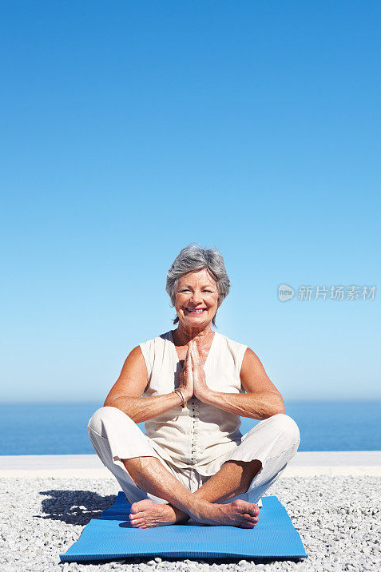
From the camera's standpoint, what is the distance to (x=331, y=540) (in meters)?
3.54

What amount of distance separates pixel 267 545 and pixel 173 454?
34.6 inches

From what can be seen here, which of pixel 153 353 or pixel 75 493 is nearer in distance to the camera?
pixel 153 353

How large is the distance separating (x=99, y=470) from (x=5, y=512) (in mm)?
1858

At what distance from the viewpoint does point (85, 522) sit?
410 centimetres

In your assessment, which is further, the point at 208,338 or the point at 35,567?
the point at 208,338

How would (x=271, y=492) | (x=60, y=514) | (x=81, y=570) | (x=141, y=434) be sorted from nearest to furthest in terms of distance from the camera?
(x=81, y=570) < (x=141, y=434) < (x=60, y=514) < (x=271, y=492)

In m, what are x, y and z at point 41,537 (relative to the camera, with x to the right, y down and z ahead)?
(-0.92, 1.55, 3.66)

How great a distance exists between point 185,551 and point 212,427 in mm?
949

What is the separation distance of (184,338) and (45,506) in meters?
1.90

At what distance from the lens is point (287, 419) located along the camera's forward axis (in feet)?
11.3

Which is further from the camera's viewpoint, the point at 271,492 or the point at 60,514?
the point at 271,492

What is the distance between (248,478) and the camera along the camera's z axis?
11.2 feet

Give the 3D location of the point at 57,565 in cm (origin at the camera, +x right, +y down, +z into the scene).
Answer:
(-68, 143, 302)

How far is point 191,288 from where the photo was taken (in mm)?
3871

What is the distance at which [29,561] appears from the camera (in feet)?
10.3

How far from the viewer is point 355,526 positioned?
385 centimetres

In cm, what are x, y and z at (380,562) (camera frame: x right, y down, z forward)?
(99, 144, 308)

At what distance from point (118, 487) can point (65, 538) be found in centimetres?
202

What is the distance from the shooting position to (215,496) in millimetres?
3436

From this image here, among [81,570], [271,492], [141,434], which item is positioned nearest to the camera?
[81,570]

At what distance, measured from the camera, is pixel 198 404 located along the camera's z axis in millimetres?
3787

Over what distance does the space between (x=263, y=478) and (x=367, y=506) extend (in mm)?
1504
